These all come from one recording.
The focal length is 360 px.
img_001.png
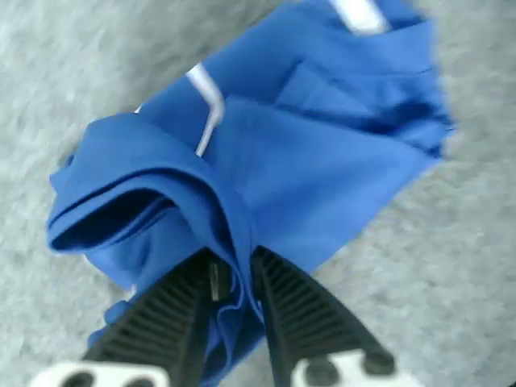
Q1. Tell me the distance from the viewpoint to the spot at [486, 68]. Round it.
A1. The distance between the lens and the spot at [486, 68] is 19 cm.

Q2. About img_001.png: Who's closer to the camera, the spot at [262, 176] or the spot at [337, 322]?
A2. Between the spot at [337, 322] and the spot at [262, 176], the nearer to the camera turns out to be the spot at [337, 322].

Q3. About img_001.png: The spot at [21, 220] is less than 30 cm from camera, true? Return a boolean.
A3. True

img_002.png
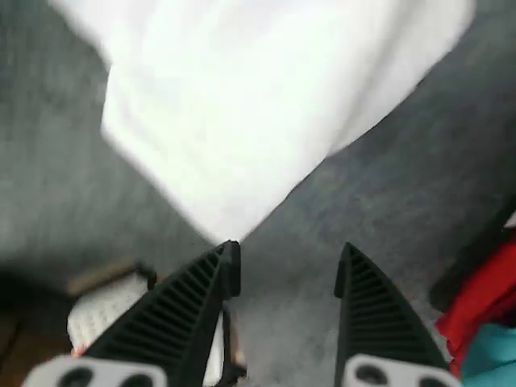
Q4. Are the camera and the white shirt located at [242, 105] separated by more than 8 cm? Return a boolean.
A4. True

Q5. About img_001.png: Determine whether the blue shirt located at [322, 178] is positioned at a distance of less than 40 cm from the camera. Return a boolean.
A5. True

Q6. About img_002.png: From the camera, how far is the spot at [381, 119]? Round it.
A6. From the lens, the spot at [381, 119] is about 19 cm away.

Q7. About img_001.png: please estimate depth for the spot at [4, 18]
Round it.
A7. The spot at [4, 18] is at a depth of 19 cm.

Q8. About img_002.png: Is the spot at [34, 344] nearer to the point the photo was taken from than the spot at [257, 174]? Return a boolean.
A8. False

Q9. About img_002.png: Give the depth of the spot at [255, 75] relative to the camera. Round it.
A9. From the lens, the spot at [255, 75] is about 18 cm away.

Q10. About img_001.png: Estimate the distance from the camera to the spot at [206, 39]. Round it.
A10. The spot at [206, 39] is at a depth of 19 cm.

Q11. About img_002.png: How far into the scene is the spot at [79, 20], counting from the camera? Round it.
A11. The camera is separated from the spot at [79, 20] by 17 cm.

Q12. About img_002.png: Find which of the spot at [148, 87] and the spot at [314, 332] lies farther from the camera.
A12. Of the pair the spot at [148, 87] and the spot at [314, 332], the one farther out is the spot at [314, 332].

